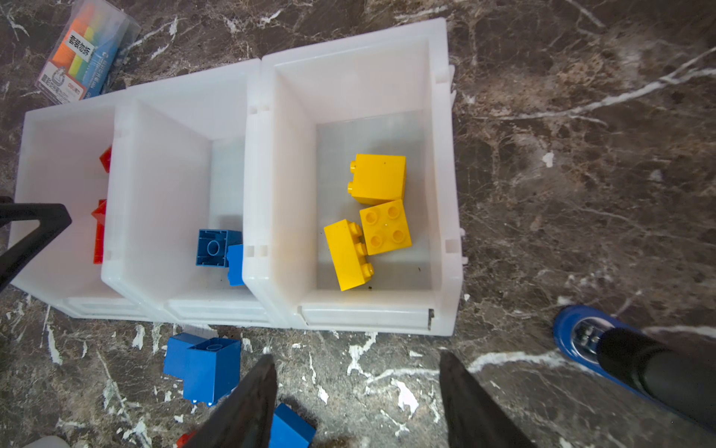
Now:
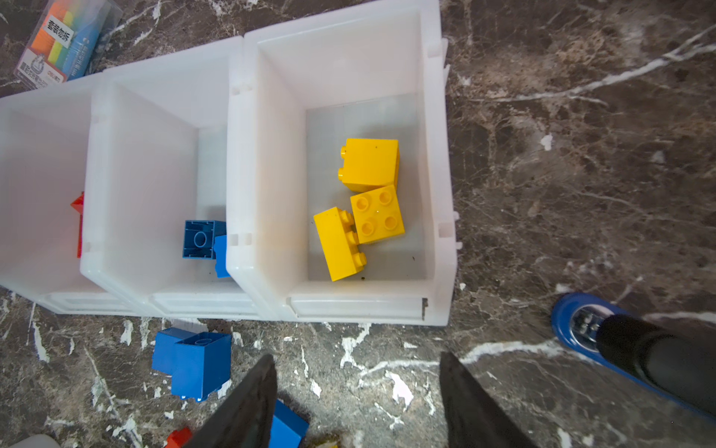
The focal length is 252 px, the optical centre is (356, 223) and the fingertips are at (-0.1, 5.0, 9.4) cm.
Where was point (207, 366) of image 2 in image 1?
[218, 372]
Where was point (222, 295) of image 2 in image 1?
[235, 303]
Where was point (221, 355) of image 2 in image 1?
[231, 360]
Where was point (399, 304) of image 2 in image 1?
[406, 314]
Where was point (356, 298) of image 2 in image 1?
[364, 308]
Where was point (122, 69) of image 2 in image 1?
[144, 87]
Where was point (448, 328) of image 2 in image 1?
[452, 338]
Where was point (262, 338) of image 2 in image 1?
[271, 345]
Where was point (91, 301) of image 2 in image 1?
[106, 306]
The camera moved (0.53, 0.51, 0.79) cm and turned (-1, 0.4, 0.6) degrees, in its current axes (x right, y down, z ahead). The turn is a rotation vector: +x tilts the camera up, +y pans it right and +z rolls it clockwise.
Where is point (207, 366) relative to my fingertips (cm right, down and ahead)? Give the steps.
Match in image 1: (218, 372)
Lens distortion: small
Without the rotation = (218, 372) rotated by (1, -0.4, -0.6) degrees = (219, 368)
Parallax in x = 219 − 207 = 12 px
Pixels from centre = 219 − 356 = -137 px
Depth = (focal length × move right − pixels from centre × move ahead) ÷ parallax = (252 × 0.53 − (-137) × 0.79) ÷ 12 = (133.56 − (-108.23)) ÷ 12 = 241.79 ÷ 12 = 20.1 cm
Right of the camera ≈ -11.9 cm
Down from the camera ≈ 10.7 cm
Offset = (right, down, depth) − fingertips = (-11.9, 10.7, 20.1) − (-0.1, 5.0, 9.4) = (-11.8, 5.7, 10.7) cm
Between the fingers? no
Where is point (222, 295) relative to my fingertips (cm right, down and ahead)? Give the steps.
Match in image 1: (235, 303)
Lens distortion: small
Without the rotation = (235, 303) rotated by (1, -0.4, -0.6) degrees = (234, 300)
Parallax in x = 234 − 222 = 12 px
Pixels from centre = 234 − 356 = -122 px
Depth = (focal length × move right − pixels from centre × move ahead) ÷ parallax = (252 × 0.53 − (-122) × 0.79) ÷ 12 = (133.56 − (-96.38)) ÷ 12 = 229.94 ÷ 12 = 19.2 cm
Right of the camera ≈ -10.3 cm
Down from the camera ≈ 5.1 cm
Offset = (right, down, depth) − fingertips = (-10.3, 5.1, 19.2) − (-0.1, 5.0, 9.4) = (-10.2, 0.1, 9.8) cm
Between the fingers? no
